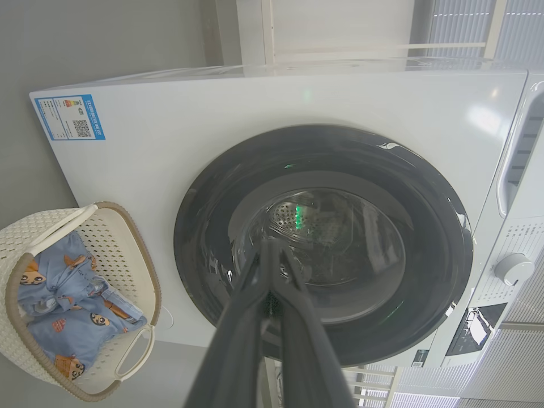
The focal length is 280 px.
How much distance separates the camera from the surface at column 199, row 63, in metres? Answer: Estimated at 0.860 metres.
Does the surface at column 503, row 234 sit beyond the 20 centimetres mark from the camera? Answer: Yep.
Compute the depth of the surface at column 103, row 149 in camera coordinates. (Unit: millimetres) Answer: 428 millimetres, roughly.
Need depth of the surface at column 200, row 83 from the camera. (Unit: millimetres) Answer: About 354 millimetres from the camera.
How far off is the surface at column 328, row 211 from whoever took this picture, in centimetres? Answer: Maybe 47.2 centimetres.
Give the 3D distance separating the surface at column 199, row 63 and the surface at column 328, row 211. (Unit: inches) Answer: Somewhere around 26.8 inches.
